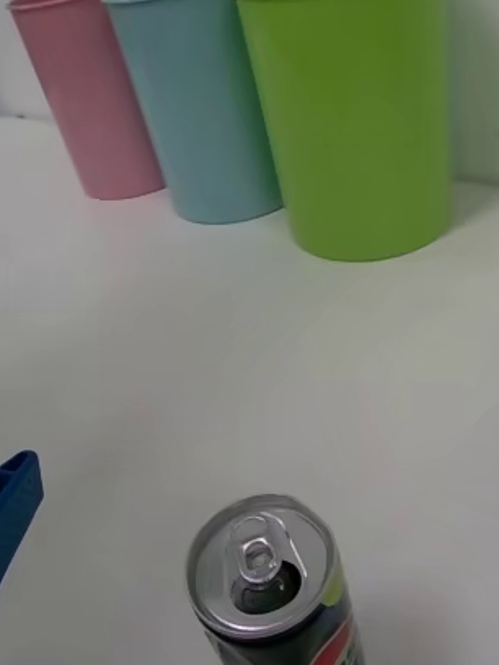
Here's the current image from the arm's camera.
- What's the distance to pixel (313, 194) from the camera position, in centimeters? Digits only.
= 51.5
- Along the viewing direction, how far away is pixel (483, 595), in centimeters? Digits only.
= 29.7
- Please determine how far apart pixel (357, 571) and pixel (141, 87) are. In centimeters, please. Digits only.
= 45.7
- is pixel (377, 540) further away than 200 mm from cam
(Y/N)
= Y
